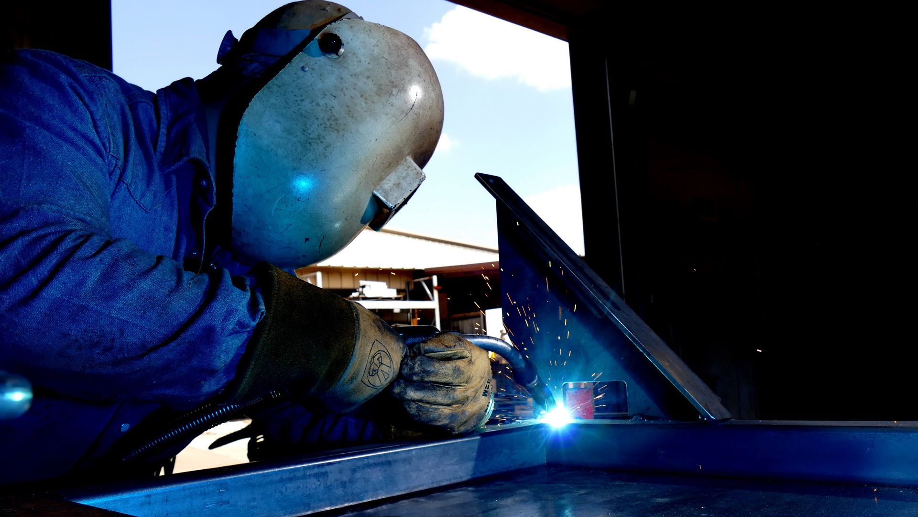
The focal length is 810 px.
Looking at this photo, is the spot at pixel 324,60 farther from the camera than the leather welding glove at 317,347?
yep
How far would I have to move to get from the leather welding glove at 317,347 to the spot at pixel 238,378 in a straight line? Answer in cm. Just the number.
9.0
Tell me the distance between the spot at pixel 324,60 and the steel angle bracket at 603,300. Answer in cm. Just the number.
49.9
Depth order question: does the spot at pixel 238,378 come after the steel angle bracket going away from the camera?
nope
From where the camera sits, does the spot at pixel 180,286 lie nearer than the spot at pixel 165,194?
yep
